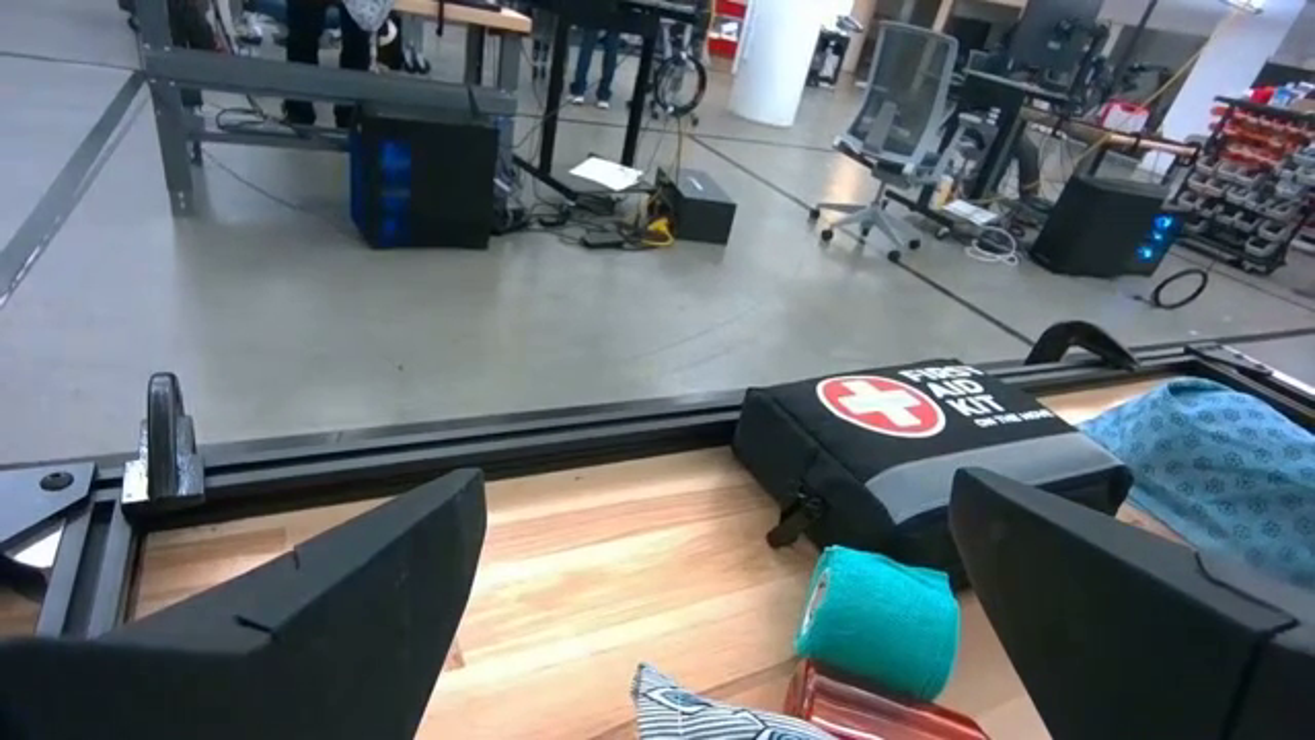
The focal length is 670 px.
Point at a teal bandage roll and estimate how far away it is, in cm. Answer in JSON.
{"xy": [878, 630], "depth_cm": 24.9}
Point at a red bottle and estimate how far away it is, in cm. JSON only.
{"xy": [843, 706], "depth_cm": 23.4}
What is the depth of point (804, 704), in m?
0.231
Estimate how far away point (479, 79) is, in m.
2.769
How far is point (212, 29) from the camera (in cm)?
243.8
